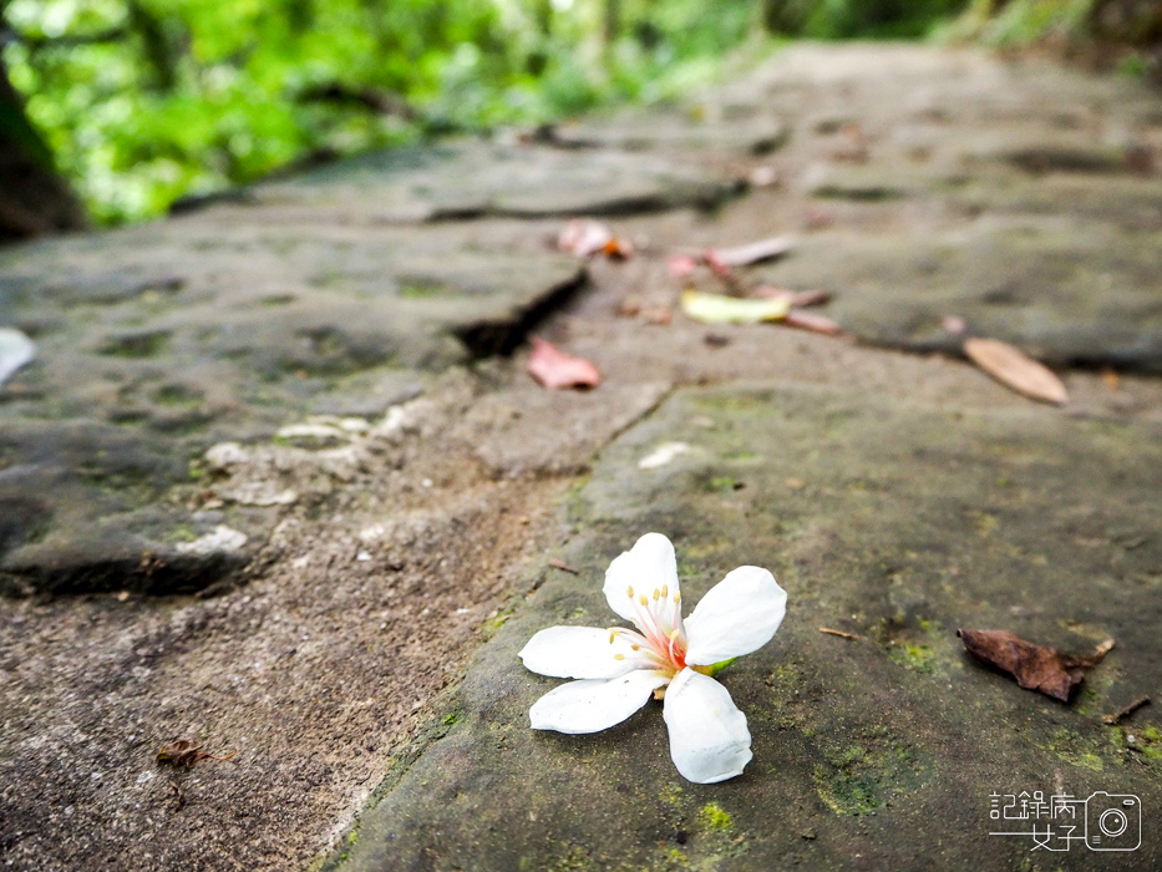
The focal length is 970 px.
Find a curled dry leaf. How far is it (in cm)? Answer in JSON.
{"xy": [1033, 660], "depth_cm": 17.4}
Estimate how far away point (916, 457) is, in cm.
23.4
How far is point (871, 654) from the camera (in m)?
0.174
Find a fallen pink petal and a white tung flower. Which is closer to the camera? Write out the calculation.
Fallen pink petal: pixel (561, 368), depth ≈ 28.8 cm
White tung flower: pixel (660, 658), depth ≈ 16.9 cm
Depths: 16.9 < 28.8
Closer to the camera: white tung flower
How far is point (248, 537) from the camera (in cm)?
20.6
